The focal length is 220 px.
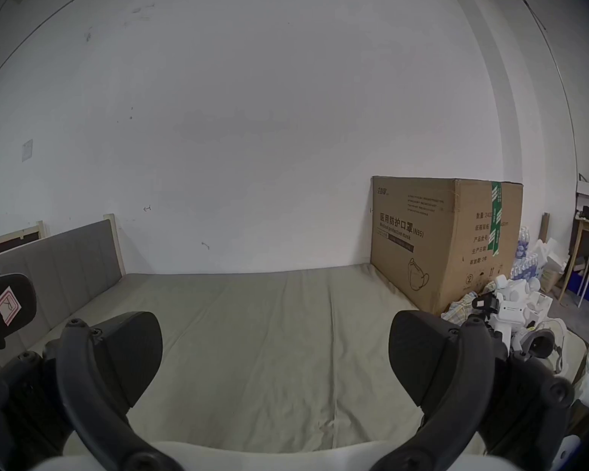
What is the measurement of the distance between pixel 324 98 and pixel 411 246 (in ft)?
2.75

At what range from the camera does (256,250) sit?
1128mm

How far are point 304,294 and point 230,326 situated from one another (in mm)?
351

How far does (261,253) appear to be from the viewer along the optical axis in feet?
3.72

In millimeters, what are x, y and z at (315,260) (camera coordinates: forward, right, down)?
(1182, 115, 137)

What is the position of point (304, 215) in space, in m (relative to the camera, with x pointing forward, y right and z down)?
(1.114, 0.054, -0.103)

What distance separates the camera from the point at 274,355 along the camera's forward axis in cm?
56.3

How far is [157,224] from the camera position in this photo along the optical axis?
3.370 feet

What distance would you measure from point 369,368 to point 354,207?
2.724ft

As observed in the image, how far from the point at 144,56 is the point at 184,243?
118.2cm

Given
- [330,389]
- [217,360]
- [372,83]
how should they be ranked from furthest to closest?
[372,83]
[217,360]
[330,389]

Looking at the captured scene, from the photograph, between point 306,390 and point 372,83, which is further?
point 372,83

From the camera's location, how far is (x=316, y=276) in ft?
3.55

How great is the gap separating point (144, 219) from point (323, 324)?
1.06 meters

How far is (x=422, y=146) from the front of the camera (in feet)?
3.57

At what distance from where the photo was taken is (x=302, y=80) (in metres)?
0.93

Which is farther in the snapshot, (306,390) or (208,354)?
(208,354)

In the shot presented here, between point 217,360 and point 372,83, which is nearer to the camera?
point 217,360

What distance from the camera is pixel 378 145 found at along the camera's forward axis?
106.2cm

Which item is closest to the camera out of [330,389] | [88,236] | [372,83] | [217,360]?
[330,389]

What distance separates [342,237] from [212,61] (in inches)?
47.73

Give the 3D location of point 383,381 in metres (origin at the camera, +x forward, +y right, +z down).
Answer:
(0.444, 0.232, 0.373)

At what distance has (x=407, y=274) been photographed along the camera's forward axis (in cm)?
83.8
